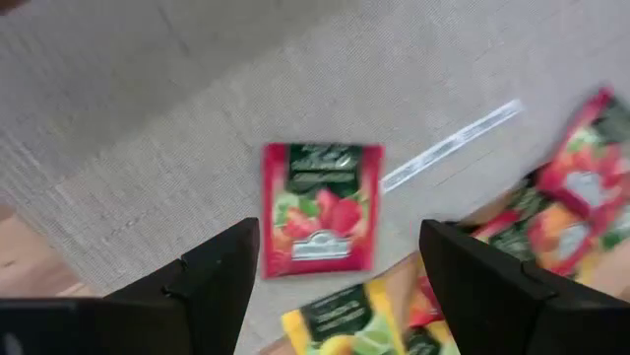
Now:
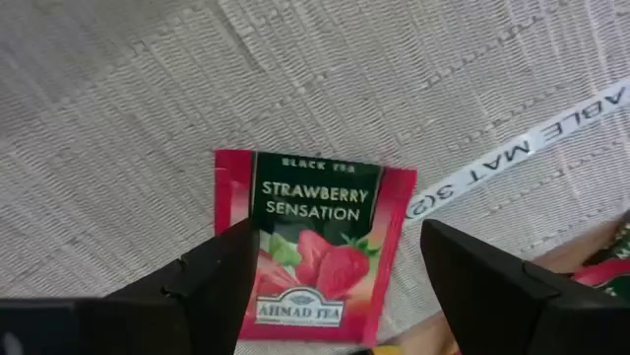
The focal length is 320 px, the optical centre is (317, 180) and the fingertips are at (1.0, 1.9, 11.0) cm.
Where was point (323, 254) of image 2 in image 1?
[333, 206]
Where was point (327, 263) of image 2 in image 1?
[336, 212]
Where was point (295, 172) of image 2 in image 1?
[312, 153]
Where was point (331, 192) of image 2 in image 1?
[334, 164]
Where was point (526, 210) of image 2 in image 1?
[459, 182]
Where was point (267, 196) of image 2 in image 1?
[296, 170]
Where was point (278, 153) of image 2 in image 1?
[302, 142]
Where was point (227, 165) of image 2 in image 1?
[271, 153]
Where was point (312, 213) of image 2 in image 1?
[324, 179]
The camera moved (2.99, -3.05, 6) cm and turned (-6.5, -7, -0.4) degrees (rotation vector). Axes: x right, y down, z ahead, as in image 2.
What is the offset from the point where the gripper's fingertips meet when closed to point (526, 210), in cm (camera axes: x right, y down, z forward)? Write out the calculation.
Same point in image 1: (459, 182)
Lens distortion: small
With the camera's turn undone = (459, 182) rotated by (6.5, 7, 0.4) degrees = (510, 146)
Shift in y = 146 - 210 = -64 px
Pixels from centre = 146 - 180 = -34 px
Depth = (focal length * move down - pixels from centre * move ahead) / shift = (320 * (-3.05) - (-34) * 6) / (-64) = (-976 - (-204)) / (-64) = -772 / (-64) = 12.1 cm
Right of the camera = (x - centre x) * depth / focal length = (526 - 317) * 12.1 / 320 = 7.9 cm
Down from the camera = (y - centre y) * depth / focal length = (210 - 180) * 12.1 / 320 = 1.1 cm
From the fingertips = (right, down, depth) - fingertips = (7.9, 1.1, 12.1) - (1.0, 1.9, 11.0) = (6.9, -0.8, 1.1) cm
Between the fingers? no
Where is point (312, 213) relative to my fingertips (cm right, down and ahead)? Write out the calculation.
Same point in image 1: (324, 179)
Lens distortion: small
With the camera's turn undone = (324, 179) rotated by (6.5, 7, 0.4) degrees = (364, 142)
Shift in y = 142 - 213 = -71 px
Pixels from centre = 142 - 180 = -38 px
Depth = (focal length * move down - pixels from centre * move ahead) / shift = (320 * (-3.05) - (-38) * 6) / (-71) = (-976 - (-228)) / (-71) = -748 / (-71) = 10.5 cm
Right of the camera = (x - centre x) * depth / focal length = (312 - 317) * 10.5 / 320 = -0.2 cm
Down from the camera = (y - centre y) * depth / focal length = (213 - 180) * 10.5 / 320 = 1.1 cm
From the fingertips = (right, down, depth) - fingertips = (-0.2, 1.1, 10.5) - (1.0, 1.9, 11.0) = (-1.2, -0.8, -0.5) cm
Between the fingers? yes
